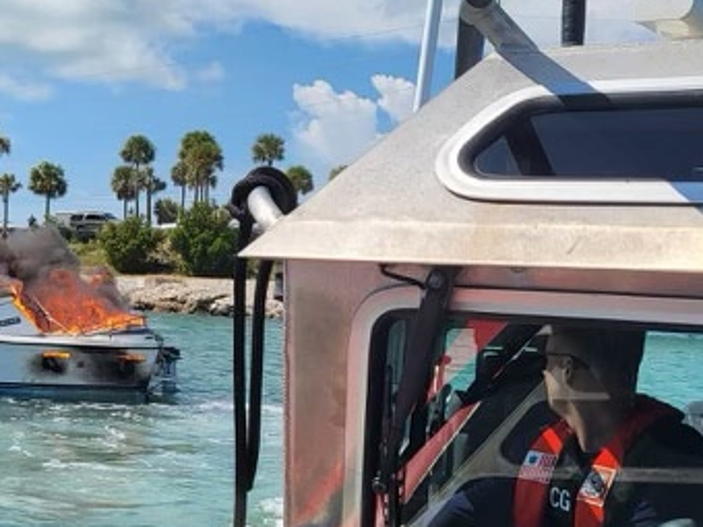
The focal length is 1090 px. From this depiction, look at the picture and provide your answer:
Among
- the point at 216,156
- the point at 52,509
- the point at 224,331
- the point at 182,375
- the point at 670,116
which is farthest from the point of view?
the point at 216,156

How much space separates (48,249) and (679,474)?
90.0 feet

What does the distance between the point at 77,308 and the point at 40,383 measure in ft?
17.3

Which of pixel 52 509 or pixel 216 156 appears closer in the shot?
pixel 52 509

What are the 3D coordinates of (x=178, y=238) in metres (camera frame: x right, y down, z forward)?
(-10.85, -1.54, 67.87)

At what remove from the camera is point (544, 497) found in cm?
253

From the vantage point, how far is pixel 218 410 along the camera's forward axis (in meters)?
21.8

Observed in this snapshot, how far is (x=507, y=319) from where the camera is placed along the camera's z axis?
2301mm

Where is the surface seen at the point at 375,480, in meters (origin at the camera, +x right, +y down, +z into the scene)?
(0.05, 0.49, 2.42)

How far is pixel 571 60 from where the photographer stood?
8.37ft

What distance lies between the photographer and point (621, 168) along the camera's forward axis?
2346 millimetres

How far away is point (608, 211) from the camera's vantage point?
2.10m

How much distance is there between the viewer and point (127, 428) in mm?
18109

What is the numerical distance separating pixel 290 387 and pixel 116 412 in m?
18.3

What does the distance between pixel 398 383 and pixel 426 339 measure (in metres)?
0.17

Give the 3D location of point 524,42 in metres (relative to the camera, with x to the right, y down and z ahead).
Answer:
(0.39, -0.50, 2.63)

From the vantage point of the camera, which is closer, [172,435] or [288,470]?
[288,470]

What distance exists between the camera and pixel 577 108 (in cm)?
239

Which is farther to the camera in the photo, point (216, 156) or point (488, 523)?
point (216, 156)

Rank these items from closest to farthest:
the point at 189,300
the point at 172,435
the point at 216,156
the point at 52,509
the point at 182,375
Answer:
the point at 52,509 → the point at 172,435 → the point at 182,375 → the point at 189,300 → the point at 216,156

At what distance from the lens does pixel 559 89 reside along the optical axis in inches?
94.9

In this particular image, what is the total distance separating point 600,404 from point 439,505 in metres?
0.44

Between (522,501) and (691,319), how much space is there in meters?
0.63
